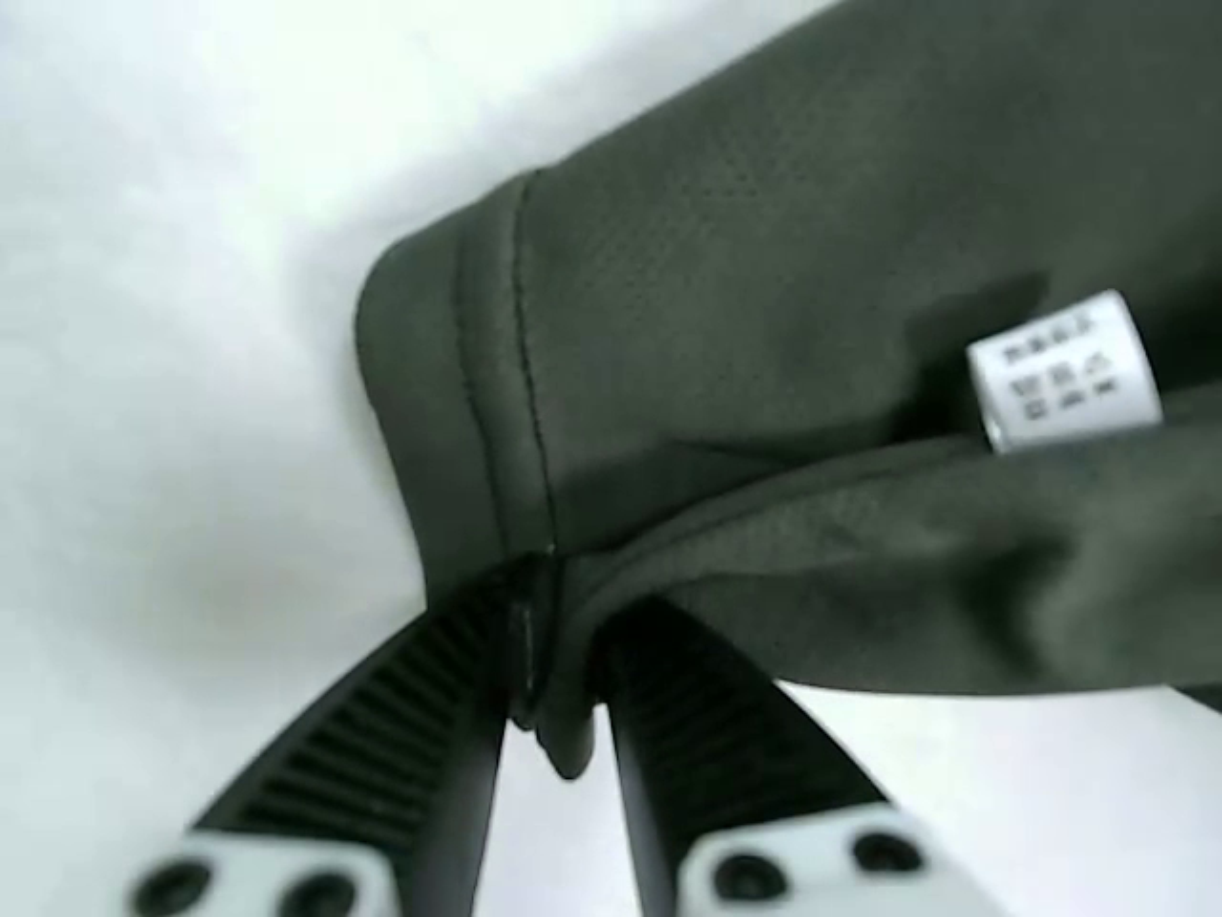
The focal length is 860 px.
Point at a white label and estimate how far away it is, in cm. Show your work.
Position in the image: (1064, 373)
Opposite edges: (1047, 316), (1078, 438)
Size in the image = √((1078 − 1047)² + (438 − 316)²) = 126 px
True size ≈ 1.6 cm
Depth = focal length × true size / size in the image = 860 × 1.6 / 126 = 10.9 cm
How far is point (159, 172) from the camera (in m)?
0.10
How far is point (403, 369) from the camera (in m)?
0.11
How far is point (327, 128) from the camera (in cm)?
10.2
